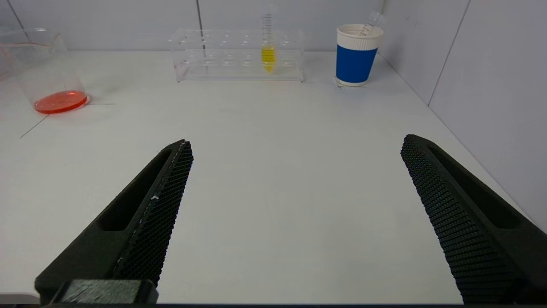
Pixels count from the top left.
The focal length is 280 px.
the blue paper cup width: 0.063 m
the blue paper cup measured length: 0.108 m
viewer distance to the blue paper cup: 0.453 m
